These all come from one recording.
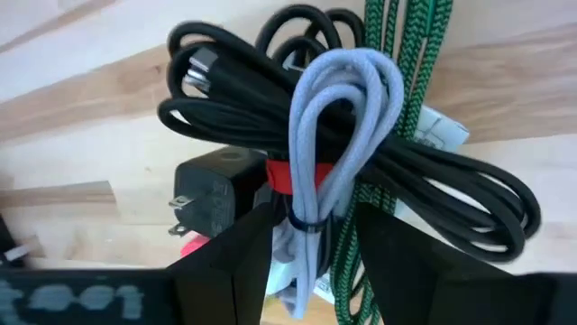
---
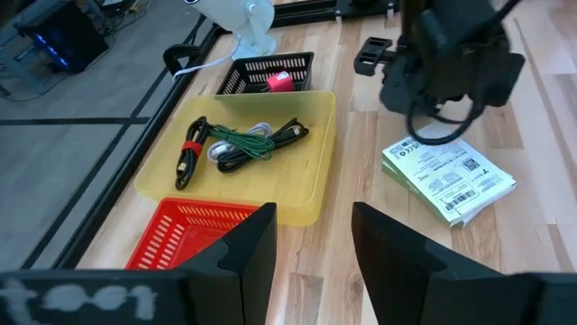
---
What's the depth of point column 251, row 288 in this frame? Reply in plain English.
6.5 centimeters or so.
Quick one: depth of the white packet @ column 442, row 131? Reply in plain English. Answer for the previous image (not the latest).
Somewhere near 11.7 centimeters.
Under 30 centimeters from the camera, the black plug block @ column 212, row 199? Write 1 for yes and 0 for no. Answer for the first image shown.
1
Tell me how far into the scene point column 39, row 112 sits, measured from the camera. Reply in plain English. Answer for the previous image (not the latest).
Around 26.8 centimeters.
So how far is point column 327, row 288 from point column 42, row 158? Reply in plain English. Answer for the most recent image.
251.9 centimeters or so.
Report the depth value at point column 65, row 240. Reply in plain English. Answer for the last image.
Approximately 154.6 centimeters.
